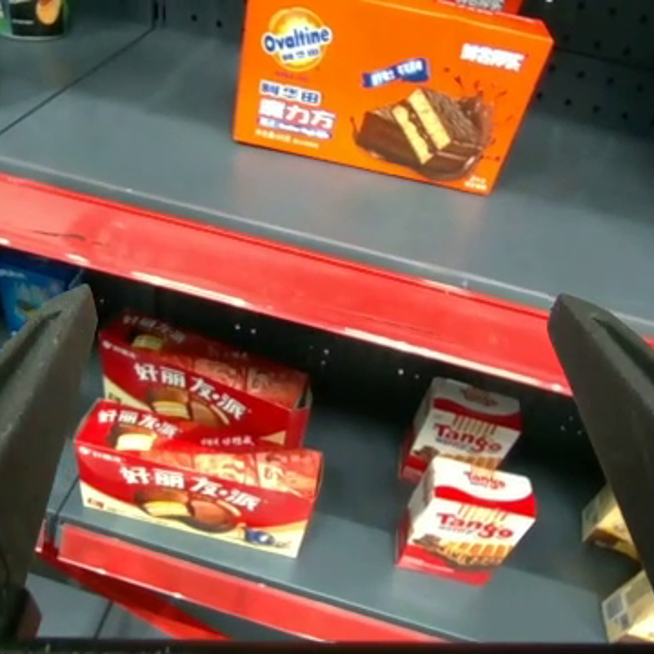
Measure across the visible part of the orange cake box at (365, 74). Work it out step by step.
Physical size ≈ 17.0 cm
Opposite edges: (243, 48), (525, 109)
Size in pixels = sqrt((525 - 243)^2 + (109 - 48)^2) = 289 px
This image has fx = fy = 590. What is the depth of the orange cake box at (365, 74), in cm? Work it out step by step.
Distance from the camera = focal length * physical size / size in pixels = 590 * 17.0 / 289 = 34.7 cm
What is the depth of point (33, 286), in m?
0.69
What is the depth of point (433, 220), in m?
0.35
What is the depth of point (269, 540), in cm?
60.1
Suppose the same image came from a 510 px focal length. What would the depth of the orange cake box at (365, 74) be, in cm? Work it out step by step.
Distance from the camera = focal length * physical size / size in pixels = 510 * 17.0 / 289 = 30.0 cm
